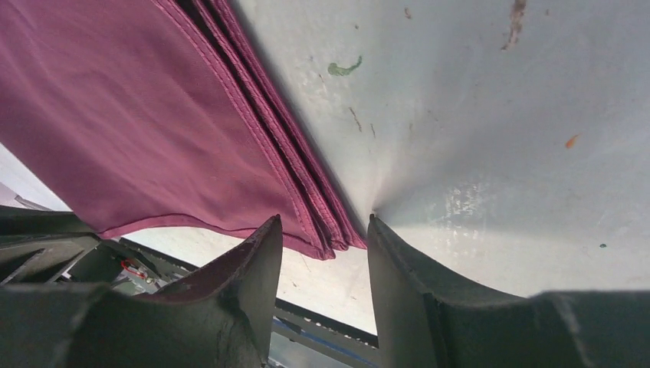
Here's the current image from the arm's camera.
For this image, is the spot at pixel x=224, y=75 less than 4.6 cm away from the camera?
Nope.
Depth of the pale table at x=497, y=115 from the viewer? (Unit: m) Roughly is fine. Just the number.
0.09
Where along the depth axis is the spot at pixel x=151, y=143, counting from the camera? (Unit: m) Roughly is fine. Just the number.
0.18
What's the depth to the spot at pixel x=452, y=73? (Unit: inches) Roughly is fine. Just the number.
3
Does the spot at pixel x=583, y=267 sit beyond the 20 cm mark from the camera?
Nope.
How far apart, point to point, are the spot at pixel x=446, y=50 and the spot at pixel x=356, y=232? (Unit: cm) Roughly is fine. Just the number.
10
